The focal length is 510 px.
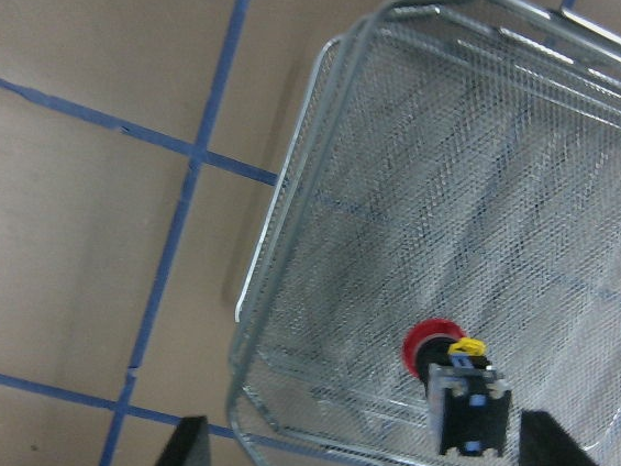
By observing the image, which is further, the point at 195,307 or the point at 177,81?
the point at 195,307

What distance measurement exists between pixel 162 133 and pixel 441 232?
0.234m

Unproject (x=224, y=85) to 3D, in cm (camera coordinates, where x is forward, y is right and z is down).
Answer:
(39.4, -6.5, -11.3)

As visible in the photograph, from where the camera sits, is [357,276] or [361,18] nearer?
[361,18]

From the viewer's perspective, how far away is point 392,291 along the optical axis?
42.6cm

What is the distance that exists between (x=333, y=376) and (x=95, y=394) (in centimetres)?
21.1

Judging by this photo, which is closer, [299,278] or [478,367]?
[478,367]

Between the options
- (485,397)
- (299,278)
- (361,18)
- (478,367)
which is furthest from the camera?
(299,278)

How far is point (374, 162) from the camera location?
40.0 centimetres

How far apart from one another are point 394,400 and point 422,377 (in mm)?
174

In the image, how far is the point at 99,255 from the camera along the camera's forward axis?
1.380ft

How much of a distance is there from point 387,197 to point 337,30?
0.436 feet

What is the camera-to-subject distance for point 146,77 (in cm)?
38.7

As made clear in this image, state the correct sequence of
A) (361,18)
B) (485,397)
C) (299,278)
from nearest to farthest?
(485,397)
(361,18)
(299,278)

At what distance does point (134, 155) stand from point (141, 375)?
19.3 centimetres

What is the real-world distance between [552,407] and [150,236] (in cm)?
39.4

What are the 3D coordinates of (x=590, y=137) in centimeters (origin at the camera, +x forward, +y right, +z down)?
(41.0, 22.7, -7.7)

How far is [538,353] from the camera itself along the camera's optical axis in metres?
0.454

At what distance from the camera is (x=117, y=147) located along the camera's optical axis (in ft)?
1.310

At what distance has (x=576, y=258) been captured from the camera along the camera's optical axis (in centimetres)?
43.5

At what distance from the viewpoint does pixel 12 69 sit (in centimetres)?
37.8

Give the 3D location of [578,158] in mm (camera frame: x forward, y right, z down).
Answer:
(412, 219, -61)

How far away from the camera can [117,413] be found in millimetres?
460
